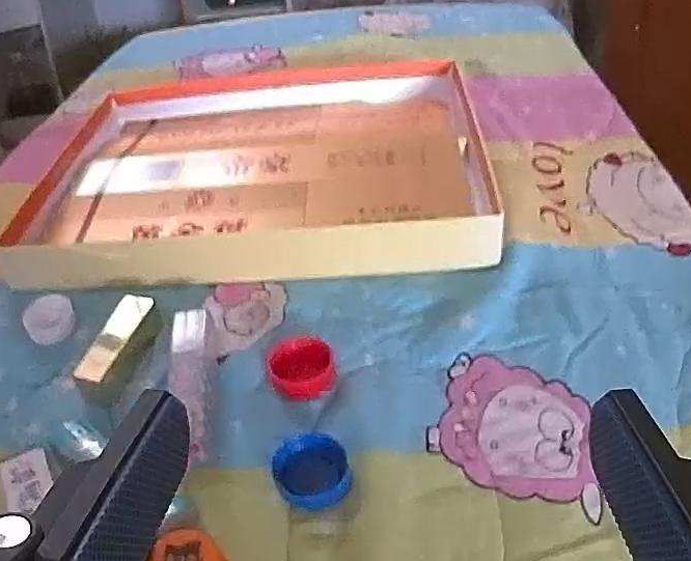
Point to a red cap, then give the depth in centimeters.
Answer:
(303, 365), 29.6 centimeters

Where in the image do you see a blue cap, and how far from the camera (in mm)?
(311,469), 251 mm

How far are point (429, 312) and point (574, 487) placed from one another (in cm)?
11.8

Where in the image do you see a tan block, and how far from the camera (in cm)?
(112, 341), 30.2 cm

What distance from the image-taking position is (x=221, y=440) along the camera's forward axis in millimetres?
268

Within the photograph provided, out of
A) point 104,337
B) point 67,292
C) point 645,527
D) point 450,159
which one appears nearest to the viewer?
point 645,527

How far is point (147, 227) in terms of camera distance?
400 millimetres

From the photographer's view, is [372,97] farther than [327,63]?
No

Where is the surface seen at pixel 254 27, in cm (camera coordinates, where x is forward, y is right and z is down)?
(73.5, -11.5, -30.6)

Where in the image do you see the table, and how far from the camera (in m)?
(648, 296), 0.308 m

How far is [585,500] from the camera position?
0.226m

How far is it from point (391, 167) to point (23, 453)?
0.285m

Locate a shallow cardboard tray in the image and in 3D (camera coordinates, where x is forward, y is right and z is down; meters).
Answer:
(251, 261), at (0.342, -0.050, -0.010)

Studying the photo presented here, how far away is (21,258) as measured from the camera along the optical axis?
0.346 metres

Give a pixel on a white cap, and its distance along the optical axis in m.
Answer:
[48, 317], 0.328 m

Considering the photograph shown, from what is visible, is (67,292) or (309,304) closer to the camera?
(309,304)

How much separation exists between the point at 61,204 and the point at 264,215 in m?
0.159

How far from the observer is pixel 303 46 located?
0.651 meters

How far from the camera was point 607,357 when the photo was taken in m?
0.281

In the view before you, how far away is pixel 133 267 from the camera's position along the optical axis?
348mm

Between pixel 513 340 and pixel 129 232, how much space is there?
24.8 centimetres

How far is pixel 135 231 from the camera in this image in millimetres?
396

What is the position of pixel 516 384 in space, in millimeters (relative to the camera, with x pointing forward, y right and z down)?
(275, 75, 47)
